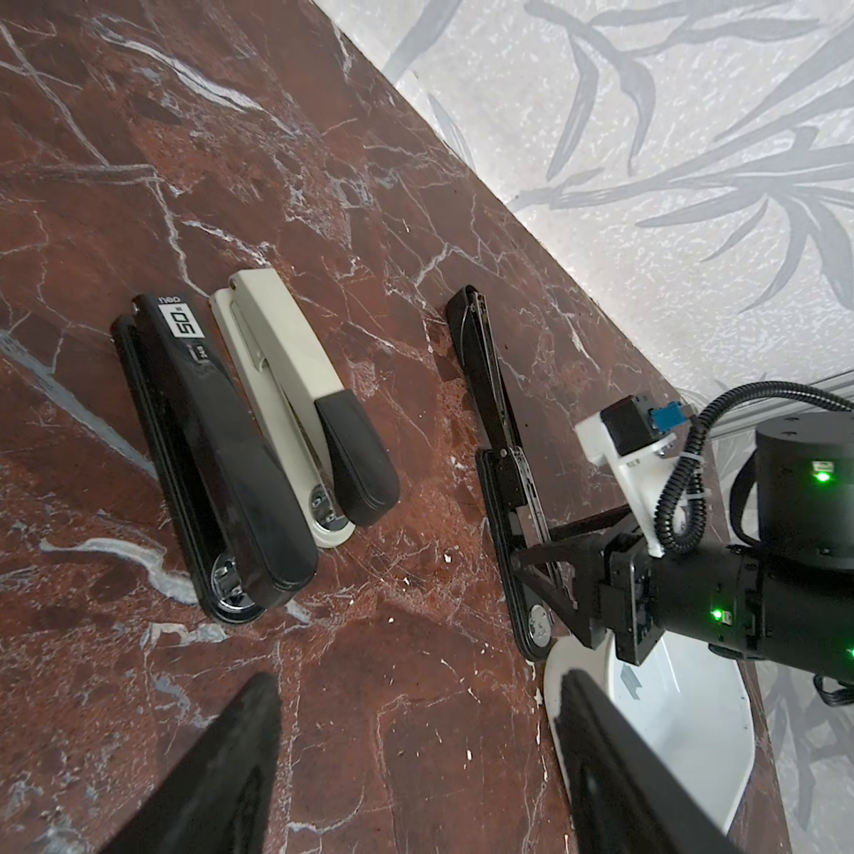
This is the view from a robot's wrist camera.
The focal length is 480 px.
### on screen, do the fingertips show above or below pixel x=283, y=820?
above

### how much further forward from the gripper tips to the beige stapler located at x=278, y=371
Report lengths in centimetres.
15 cm

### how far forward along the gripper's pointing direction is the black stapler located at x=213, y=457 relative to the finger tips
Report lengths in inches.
5 in

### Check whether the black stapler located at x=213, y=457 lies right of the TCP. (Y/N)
N

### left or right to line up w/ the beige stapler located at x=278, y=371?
left

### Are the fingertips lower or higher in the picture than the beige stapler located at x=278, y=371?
lower

